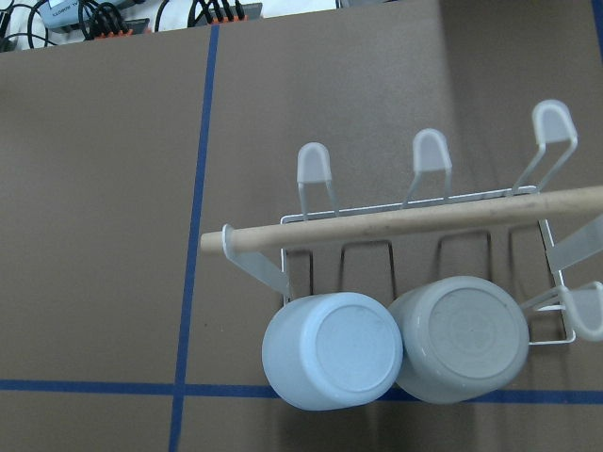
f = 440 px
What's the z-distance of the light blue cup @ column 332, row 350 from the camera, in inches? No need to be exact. about 9 in
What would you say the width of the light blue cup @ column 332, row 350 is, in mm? about 59 mm
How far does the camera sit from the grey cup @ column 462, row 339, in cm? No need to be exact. about 21 cm
